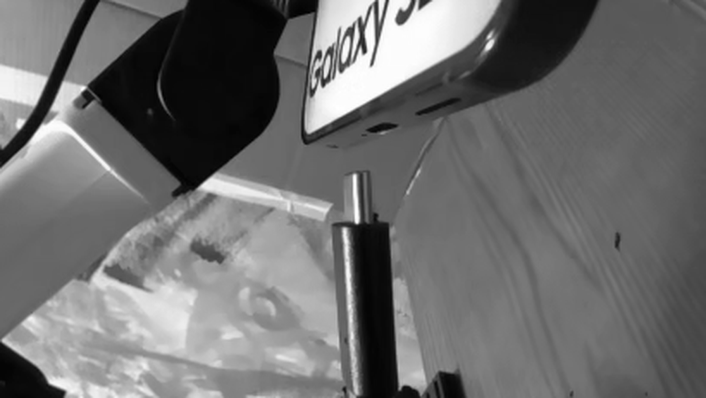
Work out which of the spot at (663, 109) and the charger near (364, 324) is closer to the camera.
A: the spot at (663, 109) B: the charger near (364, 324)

B

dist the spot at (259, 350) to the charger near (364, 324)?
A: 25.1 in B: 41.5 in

B

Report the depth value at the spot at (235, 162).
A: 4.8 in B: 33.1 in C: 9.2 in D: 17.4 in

B

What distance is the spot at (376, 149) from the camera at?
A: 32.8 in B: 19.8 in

A

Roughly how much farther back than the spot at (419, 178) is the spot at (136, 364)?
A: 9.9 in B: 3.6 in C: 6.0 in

A

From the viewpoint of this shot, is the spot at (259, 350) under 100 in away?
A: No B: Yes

B

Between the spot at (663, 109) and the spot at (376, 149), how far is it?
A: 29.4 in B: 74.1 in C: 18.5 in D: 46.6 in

C

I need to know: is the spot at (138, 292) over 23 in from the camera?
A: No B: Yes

B

